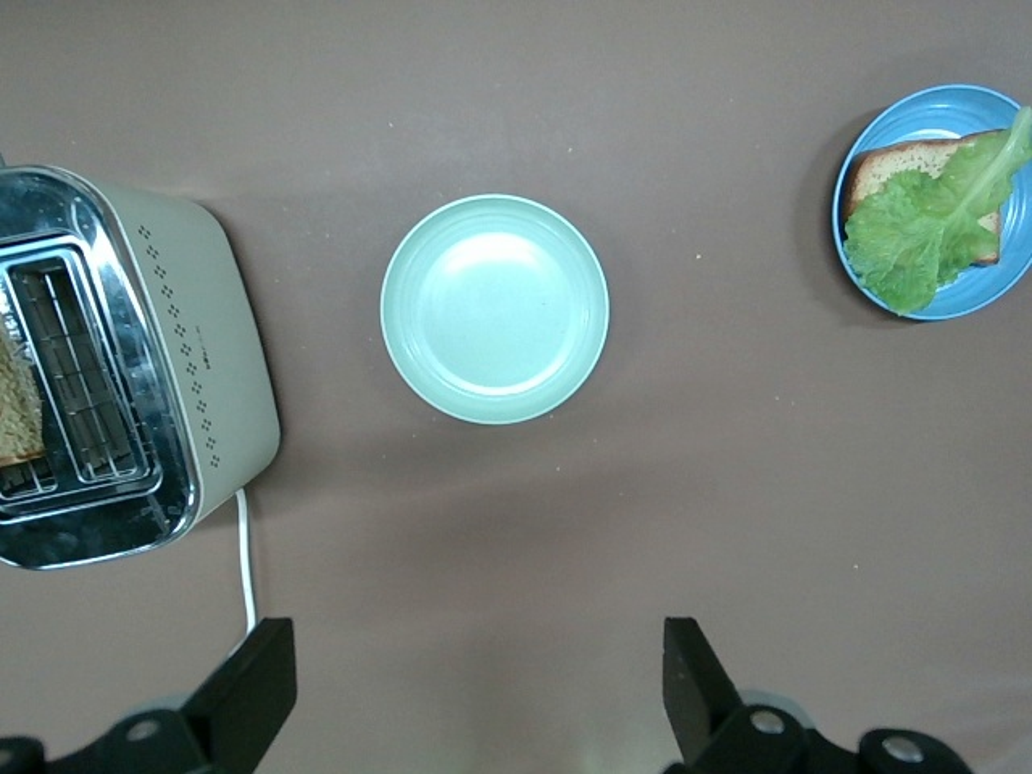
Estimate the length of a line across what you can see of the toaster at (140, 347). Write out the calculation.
Actual span ~ 24.1 cm
Edge pixels: (140, 191), (140, 552)
Span in the image = 552 - 191 = 361 px
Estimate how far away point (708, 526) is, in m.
0.610
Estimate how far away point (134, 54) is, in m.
0.514
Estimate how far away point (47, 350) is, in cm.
38.9
